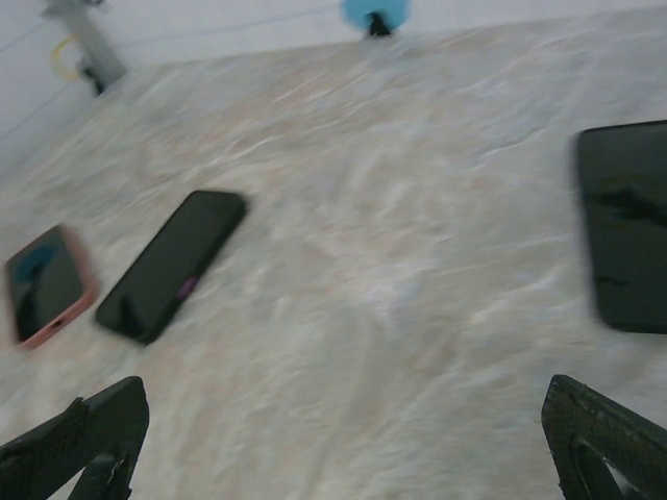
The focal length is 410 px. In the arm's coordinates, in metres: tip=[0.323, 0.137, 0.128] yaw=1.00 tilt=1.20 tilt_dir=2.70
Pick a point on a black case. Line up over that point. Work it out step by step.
Black case: at (237, 203)
Going straight down, the gripper lands at: (431, 498)
Error right in the image ≈ -0.133 m
Error up in the image ≈ 0.226 m
Image right, in the arm's axes = (cos(yaw), sin(yaw)) = (cos(1.00), sin(1.00)) = (0.540, 0.841)
Image up, in the arm's axes = (-sin(yaw), cos(yaw)) = (-0.841, 0.540)
Move = error right · image right + error up · image up = -0.133 · (0.540, 0.841) + 0.226 · (-0.841, 0.540) = (-0.262, 0.010) m
New position = tip + move = (0.323, 0.137) + (-0.262, 0.010) = (0.061, 0.147) m
Distance to move = √((-0.262)² + 0.010²) = 0.262 m
Lined up already (within 0.02 m)? 0.262 ≥ 0.02, so no
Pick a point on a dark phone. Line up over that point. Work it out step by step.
Dark phone: at (621, 160)
Going straight down, the gripper lands at: (431, 498)
Error right in the image ≈ 0.145 m
Error up in the image ≈ 0.173 m
Image right, in the arm's axes = (cos(yaw), sin(yaw)) = (cos(1.00), sin(1.00)) = (0.540, 0.841)
Image up, in the arm's axes = (-sin(yaw), cos(yaw)) = (-0.841, 0.540)
Move = error right · image right + error up · image up = 0.145 · (0.540, 0.841) + 0.173 · (-0.841, 0.540) = (-0.067, 0.215) m
New position = tip + move = (0.323, 0.137) + (-0.067, 0.215) = (0.256, 0.352) m
Distance to move = √((-0.067)² + 0.215²) = 0.225 m
Lined up already (within 0.02 m)? 0.225 ≥ 0.02, so no
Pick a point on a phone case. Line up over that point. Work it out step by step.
Phone case: at (73, 244)
Going straight down, the gripper lands at: (431, 498)
Error right in the image ≈ -0.323 m
Error up in the image ≈ 0.235 m
Image right, in the arm's axes = (cos(yaw), sin(yaw)) = (cos(1.00), sin(1.00)) = (0.540, 0.841)
Image up, in the arm's axes = (-sin(yaw), cos(yaw)) = (-0.841, 0.540)
Move = error right · image right + error up · image up = -0.323 · (0.540, 0.841) + 0.235 · (-0.841, 0.540) = (-0.372, -0.145) m
New position = tip + move = (0.323, 0.137) + (-0.372, -0.145) = (-0.049, -0.008) m
Distance to move = √((-0.372)² + (-0.145)²) = 0.399 m
Lined up already (within 0.02 m)? 0.399 ≥ 0.02, so no
